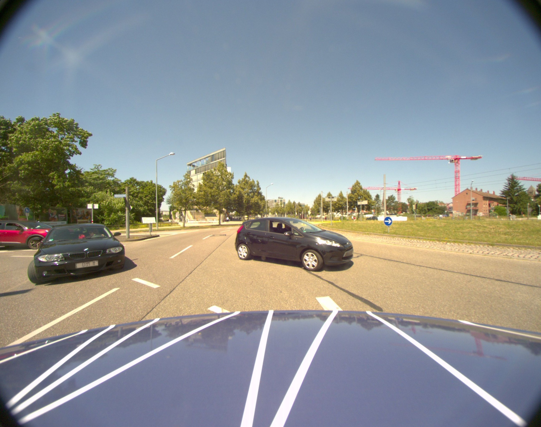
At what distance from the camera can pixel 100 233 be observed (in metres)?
6.38

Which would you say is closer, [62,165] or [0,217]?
[0,217]

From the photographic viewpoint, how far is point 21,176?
21.7 meters

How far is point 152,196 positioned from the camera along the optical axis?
71.0 metres

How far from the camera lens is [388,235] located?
1115 centimetres

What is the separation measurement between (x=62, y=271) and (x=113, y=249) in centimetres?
116

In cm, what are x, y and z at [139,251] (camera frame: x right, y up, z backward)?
(-668, -181, -959)

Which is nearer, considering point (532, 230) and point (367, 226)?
point (532, 230)

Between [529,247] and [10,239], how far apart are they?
74.5 feet

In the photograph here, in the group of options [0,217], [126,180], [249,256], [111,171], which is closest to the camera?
[249,256]

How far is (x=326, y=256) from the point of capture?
5142mm

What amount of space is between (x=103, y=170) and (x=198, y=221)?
2753cm

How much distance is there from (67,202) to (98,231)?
34573 mm

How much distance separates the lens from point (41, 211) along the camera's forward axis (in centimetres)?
2330

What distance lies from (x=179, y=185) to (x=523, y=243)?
33391mm

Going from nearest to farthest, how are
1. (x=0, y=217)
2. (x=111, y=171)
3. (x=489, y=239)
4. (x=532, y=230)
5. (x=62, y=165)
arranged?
1. (x=489, y=239)
2. (x=532, y=230)
3. (x=0, y=217)
4. (x=62, y=165)
5. (x=111, y=171)

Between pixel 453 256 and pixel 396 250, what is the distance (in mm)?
1709

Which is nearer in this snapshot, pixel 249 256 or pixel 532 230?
pixel 249 256

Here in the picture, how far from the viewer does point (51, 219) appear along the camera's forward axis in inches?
1019

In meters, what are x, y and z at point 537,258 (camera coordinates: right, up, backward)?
(8.35, -1.33, -5.96)

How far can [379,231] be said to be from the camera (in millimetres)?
13631

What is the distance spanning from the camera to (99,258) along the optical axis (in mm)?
4889

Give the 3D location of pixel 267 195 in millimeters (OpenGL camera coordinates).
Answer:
(-1059, 5313, -50580)
